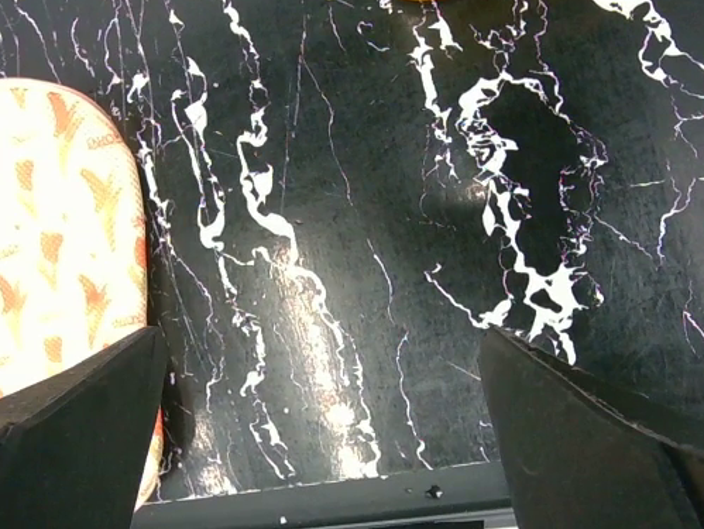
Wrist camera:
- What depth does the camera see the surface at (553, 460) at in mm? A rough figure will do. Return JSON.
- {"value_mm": 104}
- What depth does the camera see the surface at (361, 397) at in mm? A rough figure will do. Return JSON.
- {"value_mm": 349}
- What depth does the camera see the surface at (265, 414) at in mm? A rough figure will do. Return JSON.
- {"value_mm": 369}
